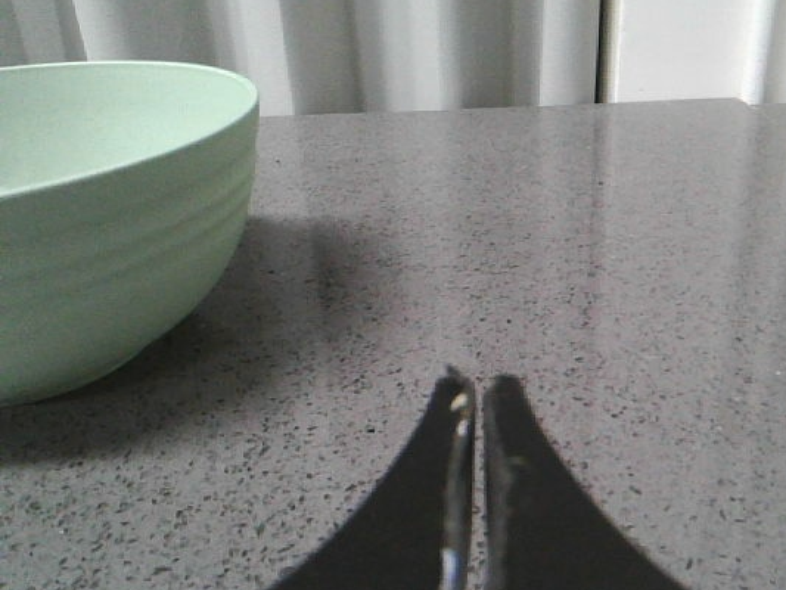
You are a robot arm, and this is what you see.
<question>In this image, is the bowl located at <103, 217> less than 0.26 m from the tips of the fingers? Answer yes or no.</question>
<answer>Yes.</answer>
